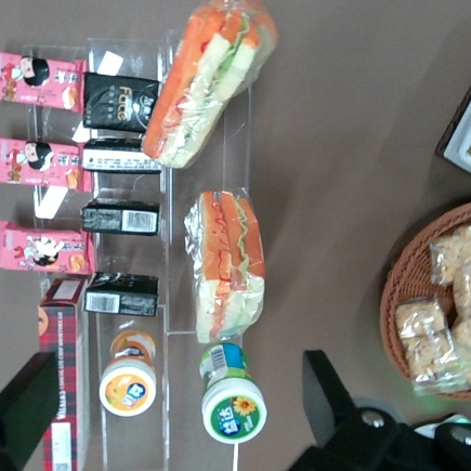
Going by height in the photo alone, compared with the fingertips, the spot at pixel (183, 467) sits lower.
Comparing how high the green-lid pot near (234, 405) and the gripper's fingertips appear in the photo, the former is lower.
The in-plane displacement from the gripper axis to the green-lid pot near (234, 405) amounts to 0.029 m to the right and 0.136 m down.
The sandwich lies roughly 0.164 m from the fingertips.
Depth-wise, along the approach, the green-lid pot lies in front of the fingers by 0.182 m.
